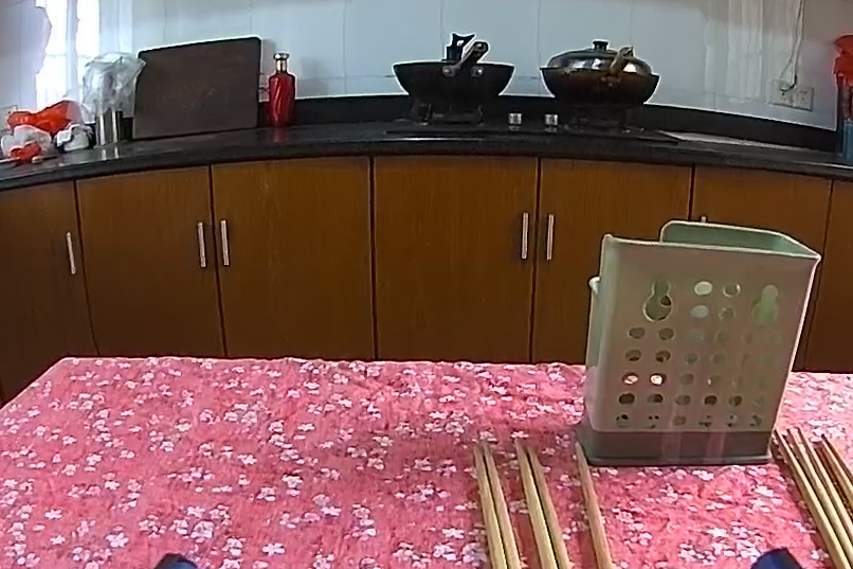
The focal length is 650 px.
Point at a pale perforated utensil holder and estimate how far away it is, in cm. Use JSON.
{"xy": [696, 317], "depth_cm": 36.1}
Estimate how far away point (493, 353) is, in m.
1.604
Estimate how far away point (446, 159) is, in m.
1.399
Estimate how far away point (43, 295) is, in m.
1.427
